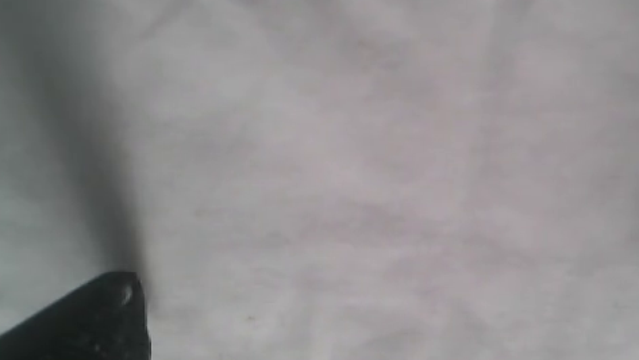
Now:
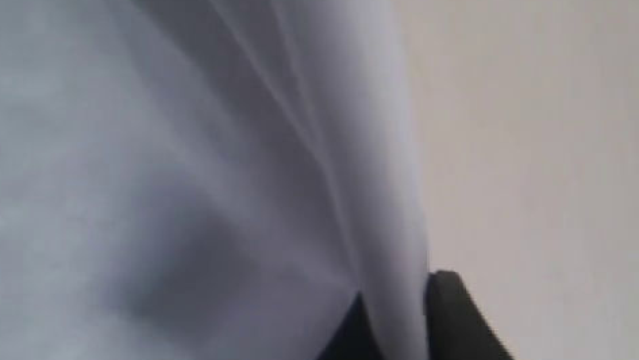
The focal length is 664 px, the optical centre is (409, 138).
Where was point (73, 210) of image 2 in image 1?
[266, 85]
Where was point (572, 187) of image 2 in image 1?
out of view
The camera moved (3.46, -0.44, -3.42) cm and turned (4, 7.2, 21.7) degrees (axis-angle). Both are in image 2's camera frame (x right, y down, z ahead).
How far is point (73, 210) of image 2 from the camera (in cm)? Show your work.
Match in image 1: (266, 85)
Lens distortion: small
Corrected for the turn = (266, 85) rotated by (-4, -7.2, -21.7) degrees = (177, 204)
Shift in x = 177 - 73 = 104 px
Pixels from centre = 177 - 409 = -232 px
Depth = (focal length * move right - pixels from centre * move ahead) / shift = (664 * 3.46 - (-232) * (-3.42)) / 104 = (2297.44 - 793.44) / 104 = 1504 / 104 = 14.5 cm
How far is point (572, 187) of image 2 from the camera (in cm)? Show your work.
Match in image 1: out of view, so can't triangulate
Depth by eye ≈ 18.5 cm
